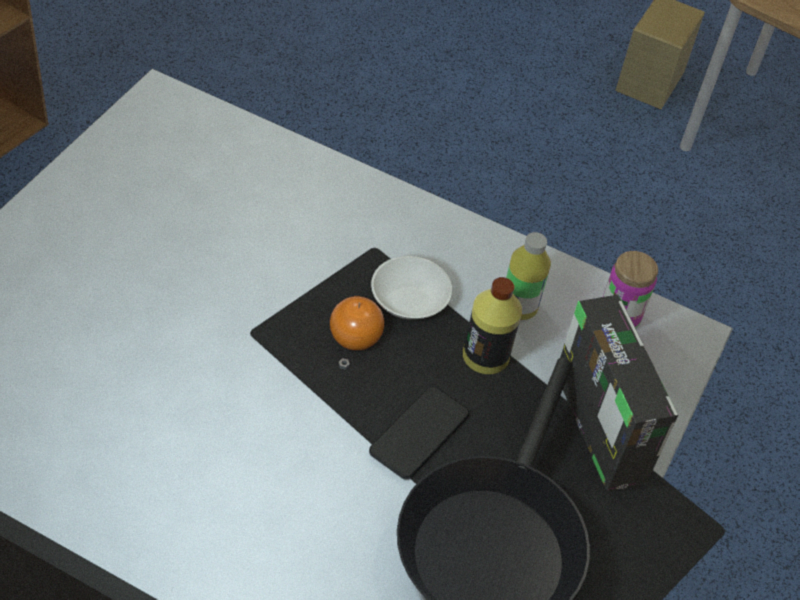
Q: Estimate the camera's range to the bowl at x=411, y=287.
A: roughly 1.87 m
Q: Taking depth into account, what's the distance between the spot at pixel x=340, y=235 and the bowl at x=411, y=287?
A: roughly 0.15 m
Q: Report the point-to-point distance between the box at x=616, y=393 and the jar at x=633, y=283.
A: roughly 0.23 m
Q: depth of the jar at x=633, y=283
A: roughly 1.77 m
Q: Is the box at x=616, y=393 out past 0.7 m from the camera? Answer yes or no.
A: yes
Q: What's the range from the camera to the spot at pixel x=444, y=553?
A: roughly 1.59 m
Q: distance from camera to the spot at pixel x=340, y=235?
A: roughly 1.93 m
